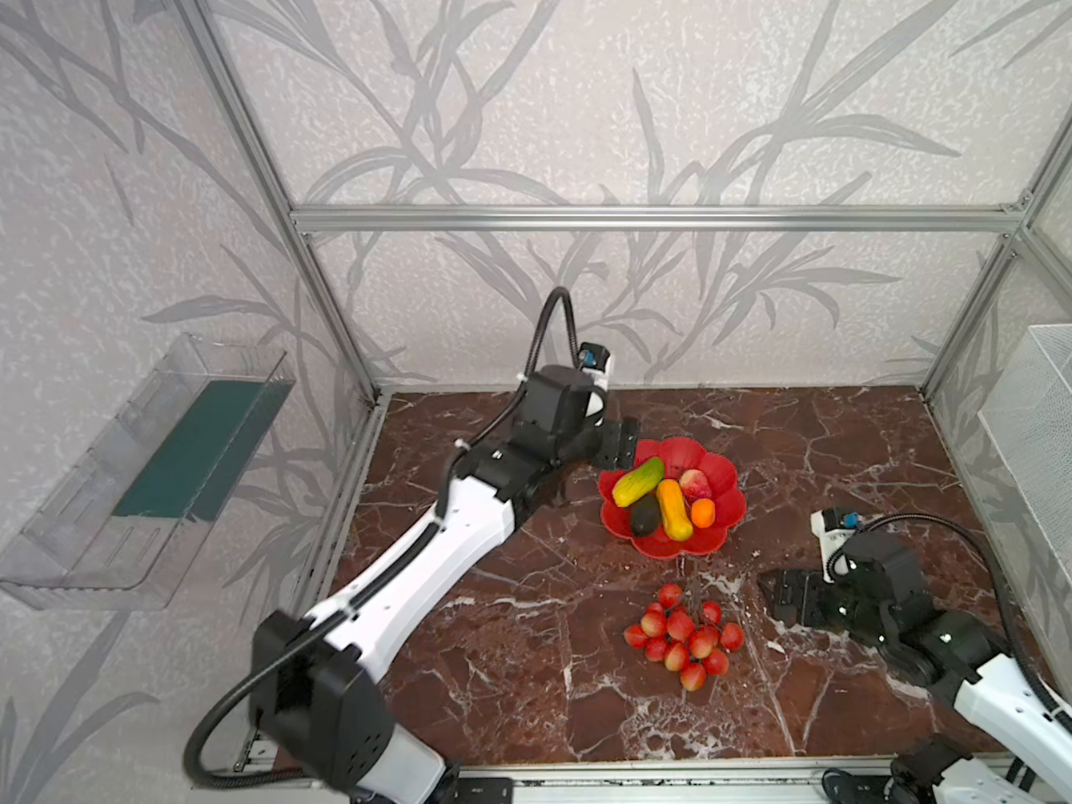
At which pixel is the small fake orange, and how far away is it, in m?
(702, 512), 0.998 m
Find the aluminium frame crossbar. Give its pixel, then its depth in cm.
(914, 217), 98.7 cm
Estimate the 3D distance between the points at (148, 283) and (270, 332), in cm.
24.4
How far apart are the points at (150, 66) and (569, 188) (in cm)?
54.0
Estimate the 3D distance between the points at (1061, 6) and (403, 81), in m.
0.88
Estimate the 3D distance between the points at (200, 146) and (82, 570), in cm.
55.8
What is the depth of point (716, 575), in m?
0.97
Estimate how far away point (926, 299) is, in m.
1.12
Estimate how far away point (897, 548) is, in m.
0.61
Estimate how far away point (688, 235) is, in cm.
101.9
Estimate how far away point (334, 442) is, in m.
1.16
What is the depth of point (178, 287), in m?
0.76
